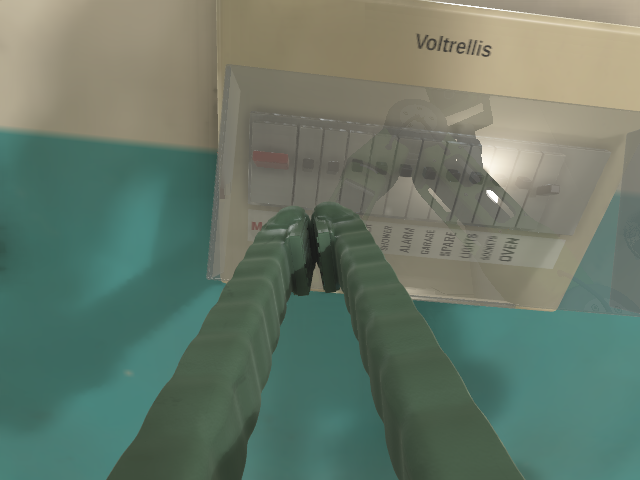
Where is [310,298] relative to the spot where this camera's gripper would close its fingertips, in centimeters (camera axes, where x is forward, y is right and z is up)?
(23.7, -0.7, -6.7)

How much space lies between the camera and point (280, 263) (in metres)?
0.183

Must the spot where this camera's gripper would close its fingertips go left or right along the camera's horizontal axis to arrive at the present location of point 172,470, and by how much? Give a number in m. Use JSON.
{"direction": "left", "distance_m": 0.025}

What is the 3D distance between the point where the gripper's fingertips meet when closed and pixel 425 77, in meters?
0.147

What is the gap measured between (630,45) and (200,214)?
0.376 meters

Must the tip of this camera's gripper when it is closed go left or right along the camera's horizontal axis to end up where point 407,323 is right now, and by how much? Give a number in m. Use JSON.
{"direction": "right", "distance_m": 0.029}

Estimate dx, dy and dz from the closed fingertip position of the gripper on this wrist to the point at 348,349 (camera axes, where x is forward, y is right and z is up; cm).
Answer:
(27.6, 3.9, -13.6)

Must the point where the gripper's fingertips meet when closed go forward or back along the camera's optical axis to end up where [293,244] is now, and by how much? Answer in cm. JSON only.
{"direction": "back", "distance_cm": 3.7}

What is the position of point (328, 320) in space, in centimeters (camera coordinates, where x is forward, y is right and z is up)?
(48.6, 1.0, -9.6)

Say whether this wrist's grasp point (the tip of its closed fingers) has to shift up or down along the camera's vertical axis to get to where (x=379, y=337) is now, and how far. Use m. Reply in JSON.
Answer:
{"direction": "down", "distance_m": 0.026}

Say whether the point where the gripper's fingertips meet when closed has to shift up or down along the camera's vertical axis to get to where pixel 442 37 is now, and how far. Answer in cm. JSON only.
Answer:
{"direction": "up", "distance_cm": 13.5}

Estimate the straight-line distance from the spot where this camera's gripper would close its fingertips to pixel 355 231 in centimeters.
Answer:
4.1

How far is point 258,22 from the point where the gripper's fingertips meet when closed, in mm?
152

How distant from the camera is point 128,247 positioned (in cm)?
43.7

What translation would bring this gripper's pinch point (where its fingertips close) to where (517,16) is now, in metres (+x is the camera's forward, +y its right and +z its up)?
(0.033, 0.133, 0.147)

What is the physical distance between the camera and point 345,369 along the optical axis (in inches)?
20.72

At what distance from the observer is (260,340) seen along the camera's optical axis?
0.133 m

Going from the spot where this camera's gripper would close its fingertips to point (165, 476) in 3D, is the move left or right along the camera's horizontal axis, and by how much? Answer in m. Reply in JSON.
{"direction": "left", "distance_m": 0.025}

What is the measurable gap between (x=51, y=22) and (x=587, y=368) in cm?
68.8

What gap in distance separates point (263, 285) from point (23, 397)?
58.4cm
